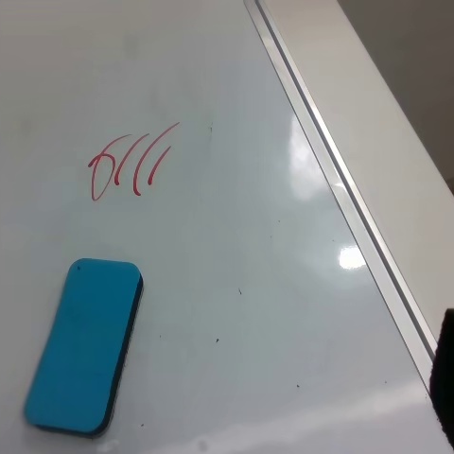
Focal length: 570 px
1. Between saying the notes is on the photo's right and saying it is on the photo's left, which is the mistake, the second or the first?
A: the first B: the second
A
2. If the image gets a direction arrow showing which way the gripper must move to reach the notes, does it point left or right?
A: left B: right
A
